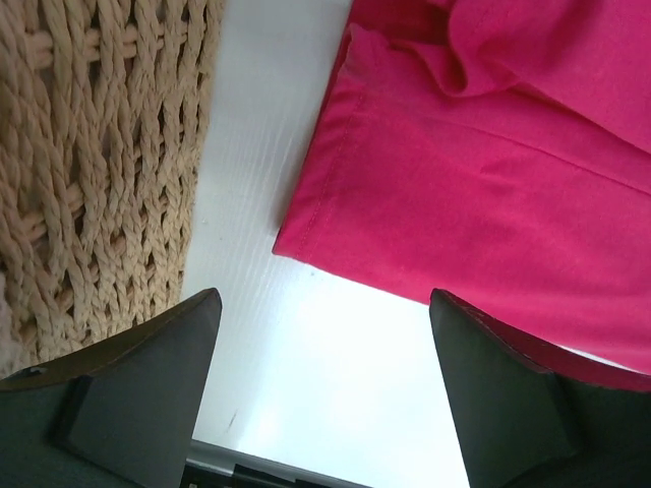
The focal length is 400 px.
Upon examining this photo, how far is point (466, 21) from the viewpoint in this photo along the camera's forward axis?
0.152 meters

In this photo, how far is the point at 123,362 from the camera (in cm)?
7.9

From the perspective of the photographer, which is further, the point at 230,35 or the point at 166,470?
the point at 230,35

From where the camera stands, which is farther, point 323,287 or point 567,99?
point 323,287

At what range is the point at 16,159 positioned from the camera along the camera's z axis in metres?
0.083

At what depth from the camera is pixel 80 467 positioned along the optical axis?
66mm

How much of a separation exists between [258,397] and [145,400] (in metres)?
0.248

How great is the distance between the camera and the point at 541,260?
0.207m

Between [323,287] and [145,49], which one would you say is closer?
[145,49]

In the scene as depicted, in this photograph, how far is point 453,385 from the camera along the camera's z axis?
118 mm

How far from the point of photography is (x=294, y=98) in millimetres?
190

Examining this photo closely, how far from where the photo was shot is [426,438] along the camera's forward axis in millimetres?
323

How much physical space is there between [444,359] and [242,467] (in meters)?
0.340

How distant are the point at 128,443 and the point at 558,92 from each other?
0.609 feet

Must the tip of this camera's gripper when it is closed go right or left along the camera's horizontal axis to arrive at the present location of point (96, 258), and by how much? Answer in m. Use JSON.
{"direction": "left", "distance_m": 0.074}

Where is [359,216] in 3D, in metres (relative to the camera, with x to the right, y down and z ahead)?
(0.022, -0.016, 0.207)

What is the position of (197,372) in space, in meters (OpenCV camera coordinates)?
(-0.038, 0.039, 0.122)

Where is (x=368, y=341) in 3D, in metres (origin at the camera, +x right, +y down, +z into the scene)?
(0.035, 0.065, 0.271)

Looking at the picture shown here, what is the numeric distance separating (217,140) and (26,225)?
0.124 m

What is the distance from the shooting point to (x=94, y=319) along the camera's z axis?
0.147m

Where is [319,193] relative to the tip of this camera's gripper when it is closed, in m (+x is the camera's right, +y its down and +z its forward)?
(0.002, -0.044, 0.052)

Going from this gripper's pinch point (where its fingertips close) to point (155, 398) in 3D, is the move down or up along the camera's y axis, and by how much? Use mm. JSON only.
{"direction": "down", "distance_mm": 19}

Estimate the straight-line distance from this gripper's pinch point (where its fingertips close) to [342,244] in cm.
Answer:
6.9

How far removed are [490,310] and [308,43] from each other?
0.578 feet

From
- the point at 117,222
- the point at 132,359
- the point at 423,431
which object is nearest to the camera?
the point at 132,359

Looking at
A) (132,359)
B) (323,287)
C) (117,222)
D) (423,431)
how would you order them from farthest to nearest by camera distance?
(423,431), (323,287), (117,222), (132,359)
